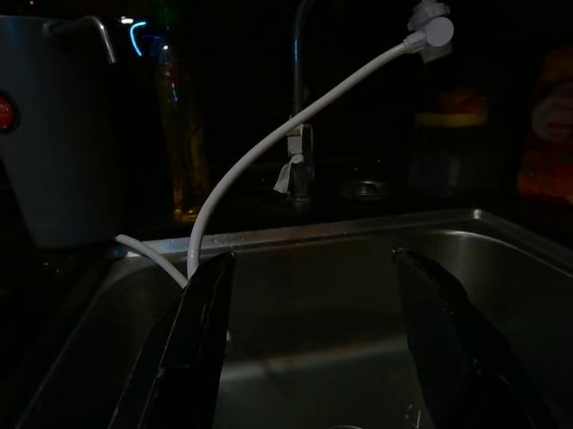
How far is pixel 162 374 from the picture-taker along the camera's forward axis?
2.45 inches

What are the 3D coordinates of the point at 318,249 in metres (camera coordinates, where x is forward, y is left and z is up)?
(0.476, -0.044, -0.054)

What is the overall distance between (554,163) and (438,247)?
184 millimetres

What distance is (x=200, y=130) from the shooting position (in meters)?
0.459

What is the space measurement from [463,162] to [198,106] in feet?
1.232

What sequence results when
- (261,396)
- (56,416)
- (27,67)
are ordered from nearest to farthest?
(56,416) → (27,67) → (261,396)

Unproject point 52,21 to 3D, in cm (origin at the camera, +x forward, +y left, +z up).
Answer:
(34.0, 21.7, 17.5)

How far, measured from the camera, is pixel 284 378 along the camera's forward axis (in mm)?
494

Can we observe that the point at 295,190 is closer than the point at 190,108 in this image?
No

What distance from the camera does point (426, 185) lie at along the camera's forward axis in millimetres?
544

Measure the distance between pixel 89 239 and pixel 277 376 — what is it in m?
0.301

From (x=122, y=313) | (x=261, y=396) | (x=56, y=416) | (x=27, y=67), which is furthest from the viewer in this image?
(x=261, y=396)

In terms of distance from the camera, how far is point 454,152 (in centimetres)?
51.4

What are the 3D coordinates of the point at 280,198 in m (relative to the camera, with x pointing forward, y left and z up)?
(0.544, 0.006, 0.014)

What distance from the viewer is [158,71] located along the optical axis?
425 mm

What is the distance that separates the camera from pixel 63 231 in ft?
1.327

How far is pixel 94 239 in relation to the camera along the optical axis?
42.2cm

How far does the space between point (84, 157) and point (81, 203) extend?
0.169ft

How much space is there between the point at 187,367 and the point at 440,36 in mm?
404

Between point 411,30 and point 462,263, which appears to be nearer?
point 411,30

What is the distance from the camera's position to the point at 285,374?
19.67 inches

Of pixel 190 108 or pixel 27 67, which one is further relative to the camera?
pixel 190 108

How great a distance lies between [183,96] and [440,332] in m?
0.420
